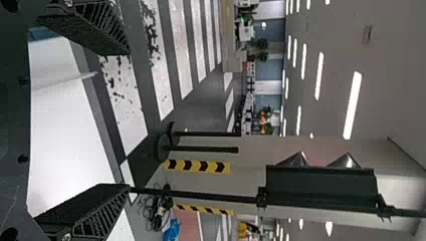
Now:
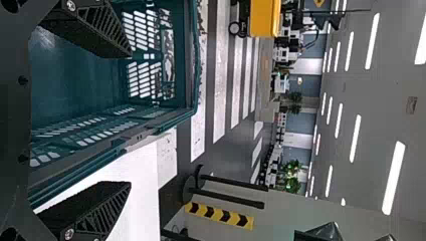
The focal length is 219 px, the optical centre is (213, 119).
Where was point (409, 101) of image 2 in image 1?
[365, 32]
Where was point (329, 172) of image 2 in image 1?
[298, 112]
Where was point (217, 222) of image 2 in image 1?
[196, 172]
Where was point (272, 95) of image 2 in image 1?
[238, 45]
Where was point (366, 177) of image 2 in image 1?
[330, 110]
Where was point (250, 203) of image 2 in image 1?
[225, 150]
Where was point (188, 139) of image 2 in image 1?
[153, 97]
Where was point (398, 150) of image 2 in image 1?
[355, 80]
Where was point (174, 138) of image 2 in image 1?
[137, 98]
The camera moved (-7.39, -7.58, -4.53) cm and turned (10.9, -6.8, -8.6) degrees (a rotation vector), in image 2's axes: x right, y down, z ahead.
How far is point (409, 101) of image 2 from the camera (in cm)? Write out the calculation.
Same point in image 1: (365, 32)
Lens distortion: small
Corrected for the turn = (365, 32) rotated by (-10.9, 6.8, 8.6) degrees = (407, 98)
Parallax in y = 98 - 101 = -3 px, too small to triangulate
Estimated depth ≈ 318.9 cm
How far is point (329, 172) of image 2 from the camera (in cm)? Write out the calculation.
Same point in image 1: (298, 112)
Lens distortion: small
Corrected for the turn = (298, 112) rotated by (-10.9, 6.8, 8.6) degrees = (328, 171)
Parallax in x = 328 - 329 = -1 px, too small to triangulate
Estimated depth ≈ 803.9 cm
